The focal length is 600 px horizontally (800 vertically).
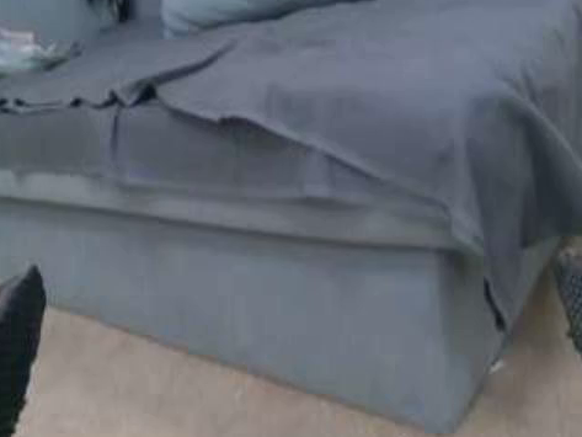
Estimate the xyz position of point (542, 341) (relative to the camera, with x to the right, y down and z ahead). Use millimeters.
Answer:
(304, 113, 750)

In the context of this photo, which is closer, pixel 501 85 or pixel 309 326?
pixel 501 85

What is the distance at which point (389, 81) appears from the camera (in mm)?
579

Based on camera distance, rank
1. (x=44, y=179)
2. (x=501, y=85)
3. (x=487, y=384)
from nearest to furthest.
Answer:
(x=501, y=85) → (x=487, y=384) → (x=44, y=179)

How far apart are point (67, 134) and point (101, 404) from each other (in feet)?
0.955

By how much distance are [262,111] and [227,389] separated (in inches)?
11.80

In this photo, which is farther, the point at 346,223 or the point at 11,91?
the point at 11,91

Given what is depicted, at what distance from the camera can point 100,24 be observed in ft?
5.279

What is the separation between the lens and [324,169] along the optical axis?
23.06 inches

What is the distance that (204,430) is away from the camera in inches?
28.44

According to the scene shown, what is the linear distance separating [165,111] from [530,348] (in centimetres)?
48.7

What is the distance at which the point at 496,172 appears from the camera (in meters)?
0.531

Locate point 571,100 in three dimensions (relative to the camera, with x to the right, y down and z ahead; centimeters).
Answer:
(29.8, -9.4, 66.8)

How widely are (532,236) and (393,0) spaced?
47.2 centimetres

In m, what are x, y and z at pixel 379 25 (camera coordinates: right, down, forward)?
(0.115, -0.190, 0.810)

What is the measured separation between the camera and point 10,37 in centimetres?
129.3

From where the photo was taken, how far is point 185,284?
32.76 inches

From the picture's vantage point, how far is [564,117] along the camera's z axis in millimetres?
640

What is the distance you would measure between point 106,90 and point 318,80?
37.2 centimetres

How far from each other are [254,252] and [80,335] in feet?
1.357

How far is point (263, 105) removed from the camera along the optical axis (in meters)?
0.628

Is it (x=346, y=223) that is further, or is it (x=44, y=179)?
(x=44, y=179)

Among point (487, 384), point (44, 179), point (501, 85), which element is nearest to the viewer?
point (501, 85)
